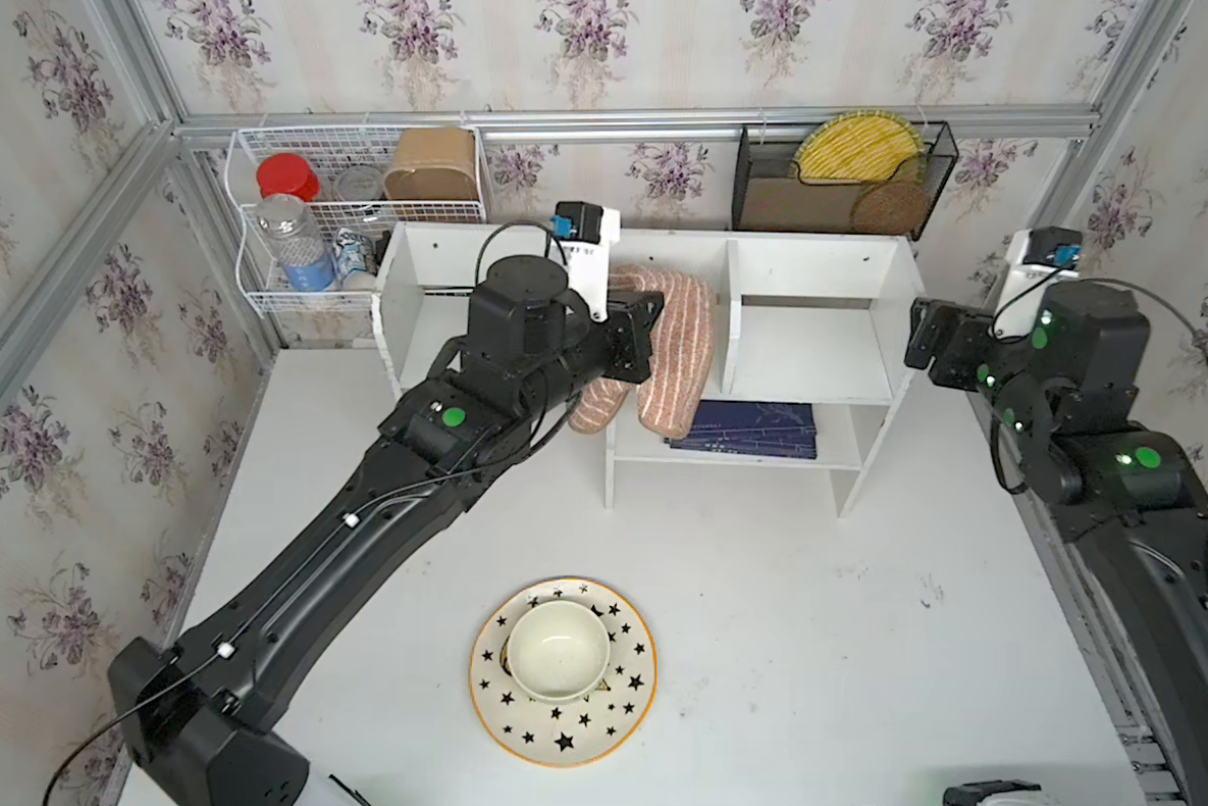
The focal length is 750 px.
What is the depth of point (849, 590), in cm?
95.6
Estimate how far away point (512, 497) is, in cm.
104.2
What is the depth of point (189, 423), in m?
1.019
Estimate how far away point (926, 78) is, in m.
0.957
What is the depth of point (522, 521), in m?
1.004
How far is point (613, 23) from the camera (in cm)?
90.4
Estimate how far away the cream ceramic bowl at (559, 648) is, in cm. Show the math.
Actual size ≈ 11.9 cm
Opposite edges: (508, 648), (610, 648)
Size in pixels = 610 - 508 = 102 px
Distance from the camera = focal length * actual size / size in pixels = 750 * 11.9 / 102 = 87.5 cm
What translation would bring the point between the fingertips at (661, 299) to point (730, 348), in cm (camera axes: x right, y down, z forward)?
8.0, 3.7, 9.6
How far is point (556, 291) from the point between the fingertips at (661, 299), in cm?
20.2
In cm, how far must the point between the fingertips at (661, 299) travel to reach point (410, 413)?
27.5
